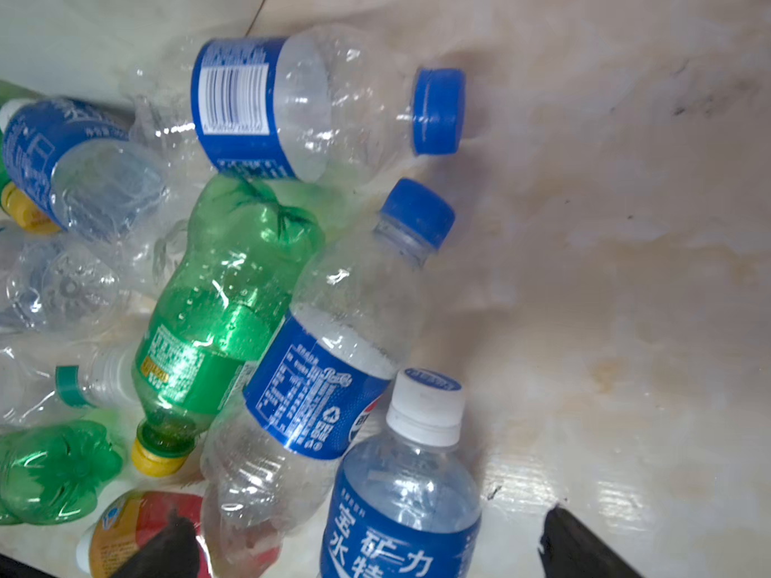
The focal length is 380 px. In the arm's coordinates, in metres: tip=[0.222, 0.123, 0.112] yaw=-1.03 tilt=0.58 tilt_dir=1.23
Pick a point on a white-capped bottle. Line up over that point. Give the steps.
White-capped bottle: pixel (400, 556)
Spot straight below the gripper: (420, 450)
Error right in the picture: about -0.004 m
Error up in the picture: about -0.032 m
Picture right, in the arm's axes = (cos(yaw), sin(yaw)) = (cos(-1.03), sin(-1.03)) = (0.515, -0.857)
Picture up, in the arm's axes = (-sin(yaw), cos(yaw)) = (0.857, 0.515)
Move = error right * picture right + error up * picture up = -0.004 * (0.515, -0.857) + (-0.032) * (0.857, 0.515) = (-0.029, -0.013) m
Target = tip + move = (0.222, 0.123) + (-0.029, -0.013) = (0.193, 0.110) m
Distance to move = sqrt((-0.029)^2 + (-0.013)^2) = 0.032 m
Lined up to begin with (within 0.02 m)? 0.032 >= 0.02, so no
